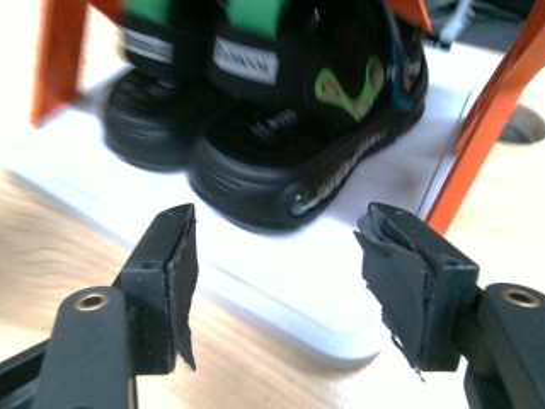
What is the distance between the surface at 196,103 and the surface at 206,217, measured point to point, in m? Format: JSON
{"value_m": 0.065}
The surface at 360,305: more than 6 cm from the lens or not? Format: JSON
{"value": true}
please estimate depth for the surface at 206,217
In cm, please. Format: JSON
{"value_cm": 18.7}
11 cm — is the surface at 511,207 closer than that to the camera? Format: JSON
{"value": false}
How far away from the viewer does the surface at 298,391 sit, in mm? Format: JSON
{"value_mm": 147}
